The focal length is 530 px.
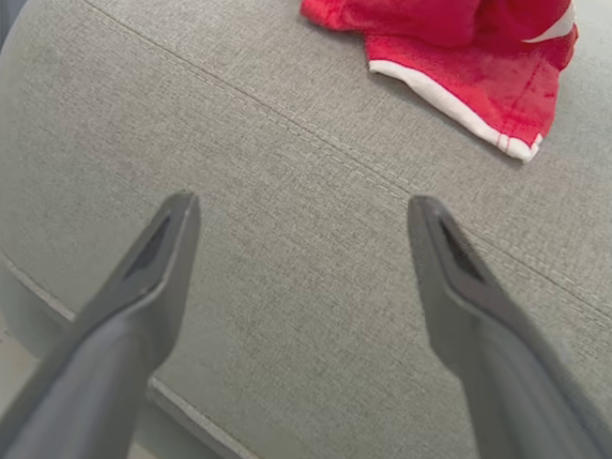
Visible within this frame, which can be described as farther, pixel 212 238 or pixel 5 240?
pixel 5 240

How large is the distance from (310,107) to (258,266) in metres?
0.085

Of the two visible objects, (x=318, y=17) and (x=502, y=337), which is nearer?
(x=502, y=337)

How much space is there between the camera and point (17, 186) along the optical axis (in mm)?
328

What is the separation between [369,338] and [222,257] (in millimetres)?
84

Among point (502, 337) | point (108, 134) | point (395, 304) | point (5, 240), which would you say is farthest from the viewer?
point (5, 240)

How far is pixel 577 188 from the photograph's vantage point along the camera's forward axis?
0.261 m

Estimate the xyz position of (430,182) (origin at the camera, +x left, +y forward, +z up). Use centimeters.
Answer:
(-6.0, 24.9, 2.3)

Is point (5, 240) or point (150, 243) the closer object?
point (150, 243)

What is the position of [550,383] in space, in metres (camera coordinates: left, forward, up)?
(-0.031, 0.068, -0.019)

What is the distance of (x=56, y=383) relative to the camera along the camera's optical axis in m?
0.065

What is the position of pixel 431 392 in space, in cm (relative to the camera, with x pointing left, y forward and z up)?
(-5.9, 25.3, -7.5)

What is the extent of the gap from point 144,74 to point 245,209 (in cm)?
9.1

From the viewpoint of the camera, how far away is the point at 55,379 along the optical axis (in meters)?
0.066

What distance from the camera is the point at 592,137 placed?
0.292m

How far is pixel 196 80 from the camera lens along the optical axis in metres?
0.264

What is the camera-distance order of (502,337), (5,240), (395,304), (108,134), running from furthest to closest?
(5,240)
(108,134)
(395,304)
(502,337)

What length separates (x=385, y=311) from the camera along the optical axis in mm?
248

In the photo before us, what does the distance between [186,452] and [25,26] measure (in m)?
0.352

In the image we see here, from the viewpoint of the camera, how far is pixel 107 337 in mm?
72

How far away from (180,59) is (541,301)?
0.695 feet

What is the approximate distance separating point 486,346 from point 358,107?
20.3 centimetres

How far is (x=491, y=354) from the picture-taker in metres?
0.074
